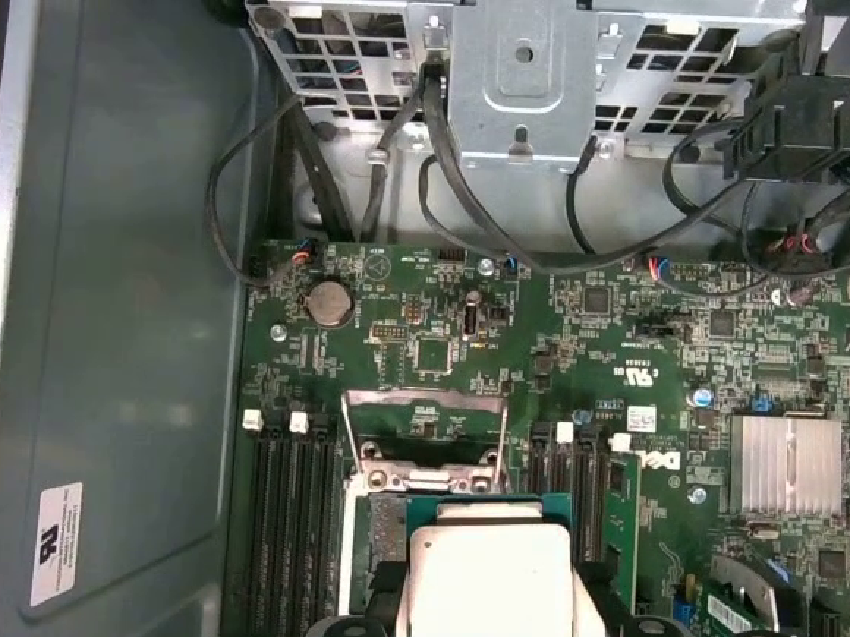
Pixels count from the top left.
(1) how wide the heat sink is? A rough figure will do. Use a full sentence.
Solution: The heat sink measures 5 centimetres across.
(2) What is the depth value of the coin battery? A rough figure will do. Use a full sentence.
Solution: The coin battery has a depth from the camera of 26 centimetres.
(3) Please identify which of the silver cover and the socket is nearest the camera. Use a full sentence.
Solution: Of the silver cover and the socket, the one in front from the camera's view is the silver cover.
